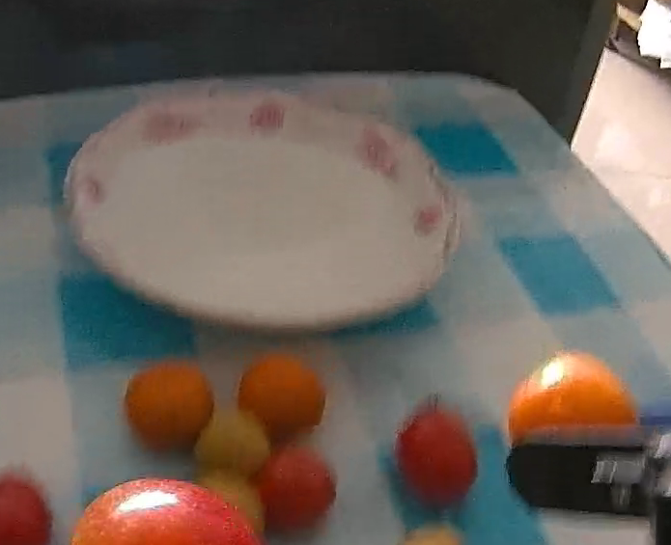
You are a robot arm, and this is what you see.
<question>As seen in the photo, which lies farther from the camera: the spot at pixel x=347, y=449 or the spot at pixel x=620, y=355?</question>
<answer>The spot at pixel x=620, y=355</answer>
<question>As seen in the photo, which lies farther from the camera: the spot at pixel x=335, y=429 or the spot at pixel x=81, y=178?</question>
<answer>The spot at pixel x=81, y=178</answer>
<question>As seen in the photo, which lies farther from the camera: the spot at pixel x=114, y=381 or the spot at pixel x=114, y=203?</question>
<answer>The spot at pixel x=114, y=203</answer>
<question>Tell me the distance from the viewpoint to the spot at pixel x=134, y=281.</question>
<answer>272mm</answer>
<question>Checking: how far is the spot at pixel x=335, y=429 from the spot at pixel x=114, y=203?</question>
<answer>153mm</answer>
